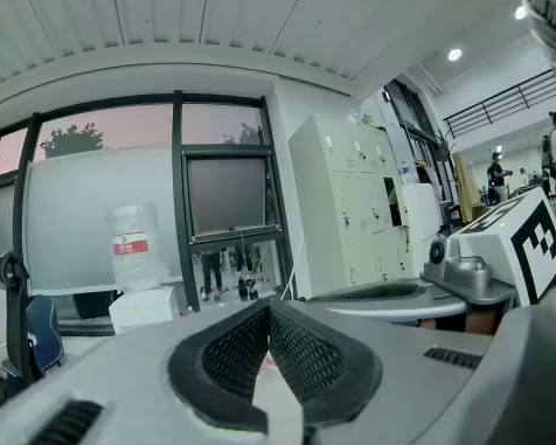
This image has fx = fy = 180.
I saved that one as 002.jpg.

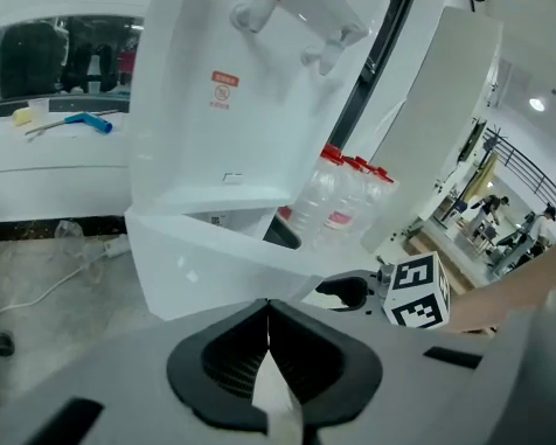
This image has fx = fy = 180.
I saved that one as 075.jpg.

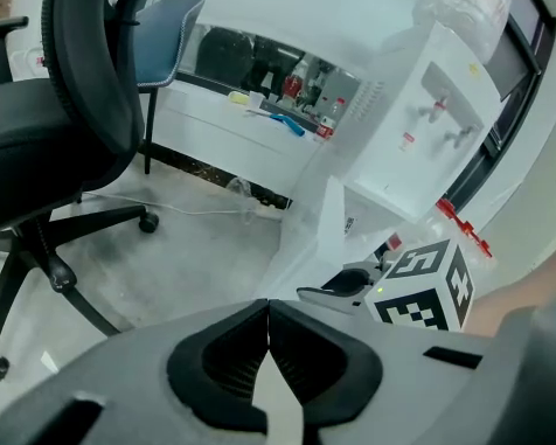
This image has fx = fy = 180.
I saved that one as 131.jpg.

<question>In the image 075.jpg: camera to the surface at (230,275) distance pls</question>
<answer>0.25 m.</answer>
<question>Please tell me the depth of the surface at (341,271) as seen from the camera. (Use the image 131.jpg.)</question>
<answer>0.25 m.</answer>
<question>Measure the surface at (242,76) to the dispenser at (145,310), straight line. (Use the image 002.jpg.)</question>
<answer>2.02 m.</answer>
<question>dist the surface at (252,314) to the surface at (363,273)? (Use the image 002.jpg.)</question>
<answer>1.23 m.</answer>
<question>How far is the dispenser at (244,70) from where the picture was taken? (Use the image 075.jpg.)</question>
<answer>0.17 m.</answer>
